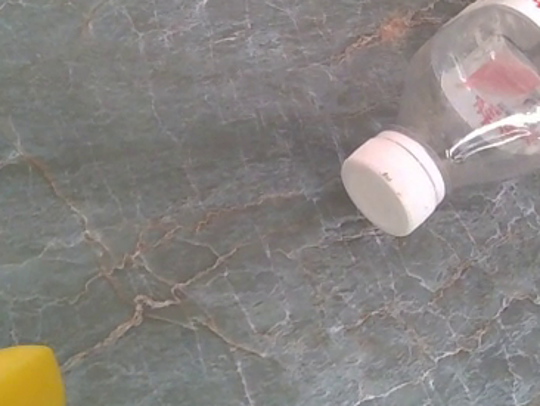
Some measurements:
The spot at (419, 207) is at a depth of 0.176 metres.
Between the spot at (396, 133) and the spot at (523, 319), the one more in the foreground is the spot at (396, 133).
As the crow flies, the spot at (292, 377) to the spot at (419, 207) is 0.073 metres.
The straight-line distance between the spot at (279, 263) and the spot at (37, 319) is 0.079 metres.
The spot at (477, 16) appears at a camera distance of 0.192 metres.
